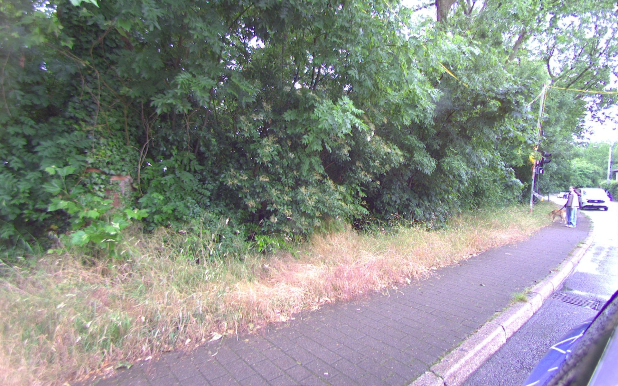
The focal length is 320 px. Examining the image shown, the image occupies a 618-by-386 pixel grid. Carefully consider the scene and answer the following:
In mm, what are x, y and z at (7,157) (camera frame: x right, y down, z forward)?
(-3046, -315, 3273)

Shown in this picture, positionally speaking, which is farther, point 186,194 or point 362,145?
point 362,145

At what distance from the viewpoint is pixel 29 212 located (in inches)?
129

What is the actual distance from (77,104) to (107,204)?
1.20 meters

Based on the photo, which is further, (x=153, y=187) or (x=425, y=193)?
(x=425, y=193)

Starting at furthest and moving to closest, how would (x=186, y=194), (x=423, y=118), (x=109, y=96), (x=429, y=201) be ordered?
(x=429, y=201) → (x=423, y=118) → (x=186, y=194) → (x=109, y=96)

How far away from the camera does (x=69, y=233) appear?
11.2 feet

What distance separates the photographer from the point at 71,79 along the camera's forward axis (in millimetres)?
3493

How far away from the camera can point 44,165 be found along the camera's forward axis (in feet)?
11.0

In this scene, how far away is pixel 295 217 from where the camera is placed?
16.3ft

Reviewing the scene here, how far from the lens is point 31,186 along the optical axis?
3.37 metres

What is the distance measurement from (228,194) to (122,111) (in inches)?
69.6

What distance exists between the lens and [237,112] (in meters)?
5.15

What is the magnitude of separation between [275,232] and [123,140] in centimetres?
253

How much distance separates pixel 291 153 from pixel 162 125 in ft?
5.99

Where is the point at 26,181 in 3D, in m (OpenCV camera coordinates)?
(-2.84, -0.07, 3.26)

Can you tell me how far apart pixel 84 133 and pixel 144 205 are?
106 centimetres

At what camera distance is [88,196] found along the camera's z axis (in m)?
3.62

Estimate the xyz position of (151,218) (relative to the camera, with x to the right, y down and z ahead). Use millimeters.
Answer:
(-2000, 365, 4178)

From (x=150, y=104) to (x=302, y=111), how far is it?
192cm

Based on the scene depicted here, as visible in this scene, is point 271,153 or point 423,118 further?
point 423,118

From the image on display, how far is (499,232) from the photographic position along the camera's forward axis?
8328 mm

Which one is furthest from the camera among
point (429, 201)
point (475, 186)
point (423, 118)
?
point (475, 186)
